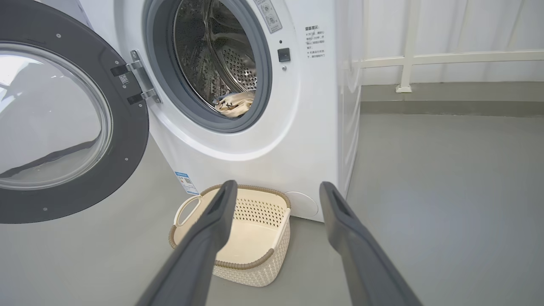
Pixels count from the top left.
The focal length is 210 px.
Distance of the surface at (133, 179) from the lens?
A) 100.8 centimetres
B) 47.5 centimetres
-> A) 100.8 centimetres
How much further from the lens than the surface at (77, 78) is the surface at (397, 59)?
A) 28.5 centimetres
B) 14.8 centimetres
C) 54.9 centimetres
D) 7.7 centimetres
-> C) 54.9 centimetres
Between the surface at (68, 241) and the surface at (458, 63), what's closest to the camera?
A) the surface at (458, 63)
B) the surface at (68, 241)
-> B) the surface at (68, 241)
